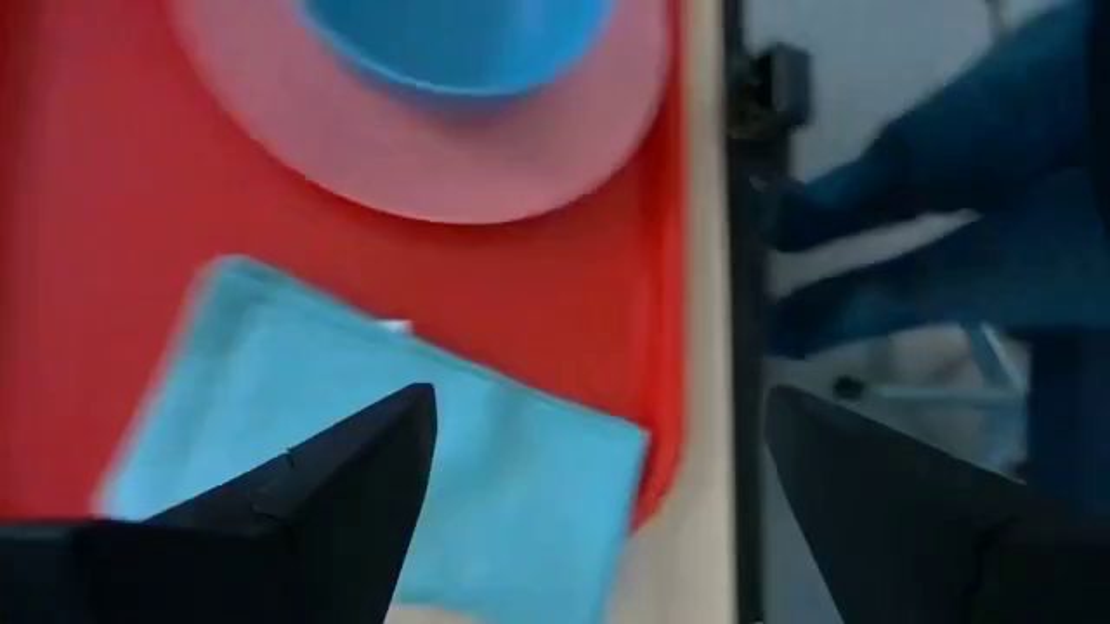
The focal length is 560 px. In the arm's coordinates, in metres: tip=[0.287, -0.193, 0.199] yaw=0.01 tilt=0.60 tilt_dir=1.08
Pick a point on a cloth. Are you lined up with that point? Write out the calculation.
Cloth: at (287, 361)
Where the gripper would land, going straight down: (465, 414)
Gap right in the picture ≈ -0.085 m
Gap up in the picture ≈ 0.024 m
Picture right, in the arm's axes = (cos(yaw), sin(yaw)) = (cos(0.01), sin(0.01)) = (1.000, 0.010)
Picture up, in the arm's axes = (-sin(yaw), cos(yaw)) = (-0.010, 1.000)
Move = gap right · picture right + gap up · picture up = -0.085 · (1.000, 0.010) + 0.024 · (-0.010, 1.000) = (-0.085, 0.023) m
Goal = tip + move = (0.287, -0.193) + (-0.085, 0.023) = (0.202, -0.170) m
Distance to move = √((-0.085)² + 0.023²) = 0.088 m
Lined up (within 0.02 m)? 0.088 ≥ 0.02, so no
